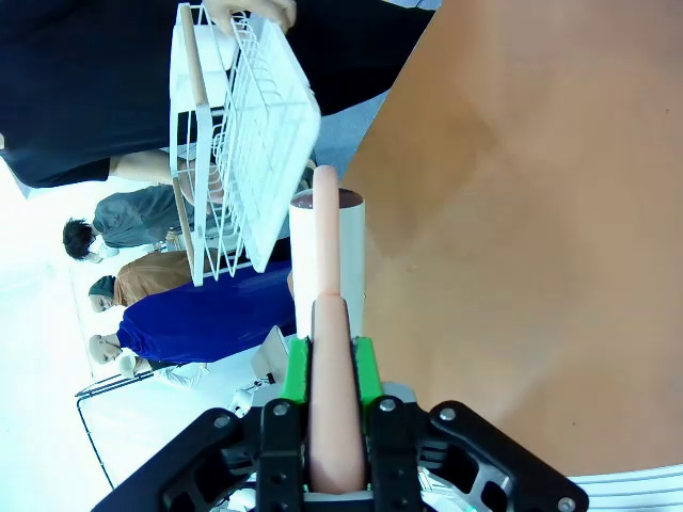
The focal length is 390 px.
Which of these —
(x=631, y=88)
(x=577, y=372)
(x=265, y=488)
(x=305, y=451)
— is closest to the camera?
(x=265, y=488)

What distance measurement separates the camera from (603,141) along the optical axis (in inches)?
11.28

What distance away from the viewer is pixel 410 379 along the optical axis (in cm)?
70.2

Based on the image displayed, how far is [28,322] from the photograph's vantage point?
2754 millimetres

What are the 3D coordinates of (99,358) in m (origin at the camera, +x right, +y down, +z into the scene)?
(-1.266, 0.496, 1.701)

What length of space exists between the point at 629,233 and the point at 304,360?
324mm

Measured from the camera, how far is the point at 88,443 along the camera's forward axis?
2.49 metres

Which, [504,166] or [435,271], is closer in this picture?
[504,166]

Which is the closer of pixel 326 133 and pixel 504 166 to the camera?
pixel 504 166

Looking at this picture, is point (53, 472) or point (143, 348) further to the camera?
point (53, 472)

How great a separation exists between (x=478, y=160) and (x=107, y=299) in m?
2.26

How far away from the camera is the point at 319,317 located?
0.539 feet

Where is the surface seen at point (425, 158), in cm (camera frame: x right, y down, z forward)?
(11.5, -14.6, 51.2)

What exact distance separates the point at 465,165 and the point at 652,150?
0.24 meters

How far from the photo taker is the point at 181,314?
76.45 inches

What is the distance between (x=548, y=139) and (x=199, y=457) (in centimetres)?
39.6

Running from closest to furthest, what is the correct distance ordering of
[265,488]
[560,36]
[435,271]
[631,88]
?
[265,488] < [631,88] < [560,36] < [435,271]

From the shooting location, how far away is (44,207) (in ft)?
9.45

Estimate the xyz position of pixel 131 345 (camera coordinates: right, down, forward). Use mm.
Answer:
(-1072, 413, 1741)

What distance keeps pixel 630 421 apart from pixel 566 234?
0.23 m

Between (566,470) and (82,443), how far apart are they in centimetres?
344.3

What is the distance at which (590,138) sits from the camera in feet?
0.98

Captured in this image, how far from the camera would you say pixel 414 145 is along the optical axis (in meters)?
0.52
